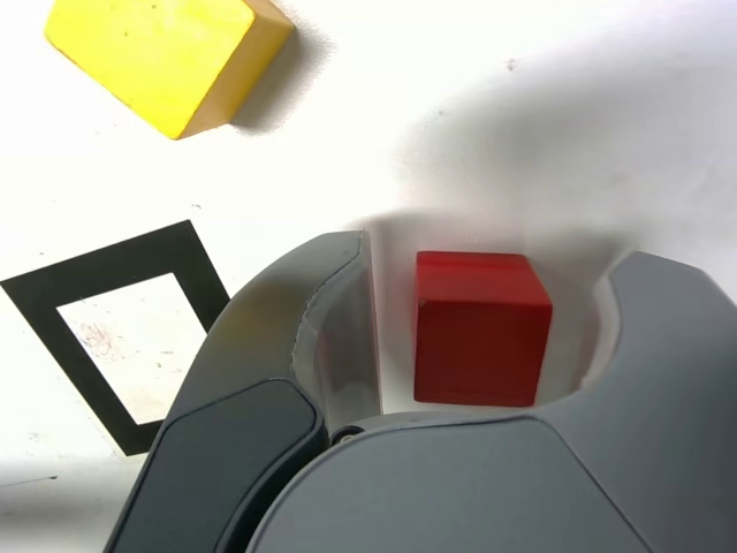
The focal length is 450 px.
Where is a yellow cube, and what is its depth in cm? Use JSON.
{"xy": [182, 62], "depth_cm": 11.1}
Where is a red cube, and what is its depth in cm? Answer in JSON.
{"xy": [485, 310], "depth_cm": 13.2}
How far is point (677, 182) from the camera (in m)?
0.151
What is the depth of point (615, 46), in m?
0.136
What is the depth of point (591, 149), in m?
0.149
